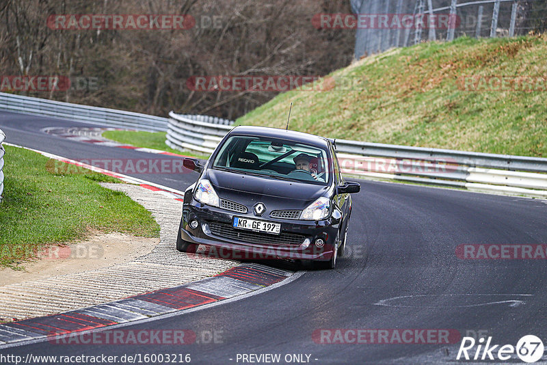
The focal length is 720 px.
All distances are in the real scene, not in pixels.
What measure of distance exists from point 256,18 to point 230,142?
4458cm

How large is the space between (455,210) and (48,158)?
9073mm

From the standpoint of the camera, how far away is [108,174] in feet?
52.6

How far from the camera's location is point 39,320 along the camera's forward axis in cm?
585

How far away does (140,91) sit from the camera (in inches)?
2051

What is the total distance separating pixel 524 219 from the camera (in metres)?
13.8

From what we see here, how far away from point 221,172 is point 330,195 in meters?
1.39

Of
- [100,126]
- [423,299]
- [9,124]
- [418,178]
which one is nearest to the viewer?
[423,299]

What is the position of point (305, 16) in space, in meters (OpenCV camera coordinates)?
(2.51, -12.87, 55.91)

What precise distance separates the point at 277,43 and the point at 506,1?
1116 inches

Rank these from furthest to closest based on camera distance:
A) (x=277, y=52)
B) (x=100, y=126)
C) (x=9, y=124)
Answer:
(x=277, y=52), (x=100, y=126), (x=9, y=124)

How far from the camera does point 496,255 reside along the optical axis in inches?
400

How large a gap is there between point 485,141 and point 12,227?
18.0 meters

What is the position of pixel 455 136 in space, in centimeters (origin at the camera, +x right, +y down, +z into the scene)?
(625, -158, 2481)

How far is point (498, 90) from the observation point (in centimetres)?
2672

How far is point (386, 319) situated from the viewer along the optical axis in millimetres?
6598

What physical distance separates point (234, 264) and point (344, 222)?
6.03ft

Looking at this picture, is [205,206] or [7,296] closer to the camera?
[7,296]

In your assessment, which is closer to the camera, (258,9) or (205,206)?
(205,206)

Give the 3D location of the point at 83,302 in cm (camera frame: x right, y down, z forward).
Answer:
(-169, 107, 646)

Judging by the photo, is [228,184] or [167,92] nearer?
[228,184]

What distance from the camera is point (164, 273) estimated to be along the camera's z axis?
7.73 meters

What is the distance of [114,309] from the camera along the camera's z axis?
6.32 m
